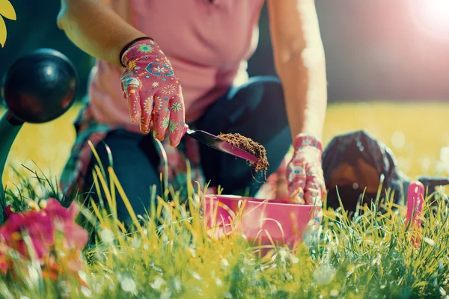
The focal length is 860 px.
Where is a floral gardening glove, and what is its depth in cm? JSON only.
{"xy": [153, 91], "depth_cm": 147.9}
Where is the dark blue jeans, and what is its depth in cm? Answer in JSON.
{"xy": [216, 166], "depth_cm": 181.6}
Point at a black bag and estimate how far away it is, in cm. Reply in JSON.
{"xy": [361, 171], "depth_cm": 192.4}
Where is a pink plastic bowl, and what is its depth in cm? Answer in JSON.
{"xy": [257, 219], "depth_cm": 141.3}
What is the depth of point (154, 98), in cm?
148.4
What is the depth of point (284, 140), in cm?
186.4
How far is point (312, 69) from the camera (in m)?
1.808
